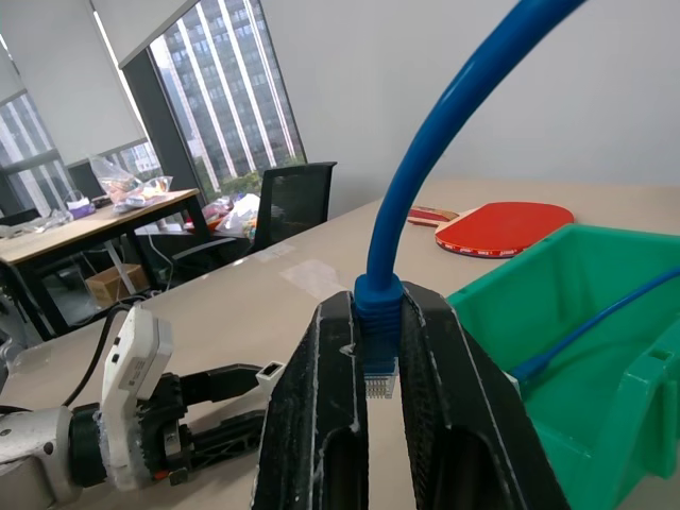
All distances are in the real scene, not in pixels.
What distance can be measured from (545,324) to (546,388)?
0.045 m

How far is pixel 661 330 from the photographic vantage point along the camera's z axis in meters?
0.264

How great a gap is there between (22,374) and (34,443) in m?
0.371

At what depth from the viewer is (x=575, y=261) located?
30.3 centimetres

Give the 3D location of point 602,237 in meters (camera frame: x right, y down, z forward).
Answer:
(0.189, -0.012, 0.291)

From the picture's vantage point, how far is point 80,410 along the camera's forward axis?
265mm

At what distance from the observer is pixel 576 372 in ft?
0.884

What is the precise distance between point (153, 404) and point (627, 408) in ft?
0.812

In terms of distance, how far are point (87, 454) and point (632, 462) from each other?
28.7cm

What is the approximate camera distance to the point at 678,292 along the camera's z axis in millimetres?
258

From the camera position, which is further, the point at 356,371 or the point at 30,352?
the point at 30,352

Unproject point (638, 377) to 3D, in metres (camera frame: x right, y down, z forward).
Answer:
(0.120, 0.048, 0.163)

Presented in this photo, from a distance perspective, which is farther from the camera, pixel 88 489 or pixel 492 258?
pixel 492 258

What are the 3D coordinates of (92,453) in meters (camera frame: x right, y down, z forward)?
(-0.144, 0.119, 0.249)

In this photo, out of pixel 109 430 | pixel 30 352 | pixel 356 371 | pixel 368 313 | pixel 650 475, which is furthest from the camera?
pixel 30 352

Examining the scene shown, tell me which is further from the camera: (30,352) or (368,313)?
(30,352)

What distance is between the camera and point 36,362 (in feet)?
1.822

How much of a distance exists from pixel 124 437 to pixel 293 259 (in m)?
0.447

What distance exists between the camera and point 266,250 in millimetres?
760

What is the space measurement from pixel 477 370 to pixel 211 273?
700 millimetres

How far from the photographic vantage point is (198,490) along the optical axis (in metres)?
0.267

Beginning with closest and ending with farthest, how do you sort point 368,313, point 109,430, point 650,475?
point 368,313 < point 650,475 < point 109,430

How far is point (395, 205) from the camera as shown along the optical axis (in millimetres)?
75
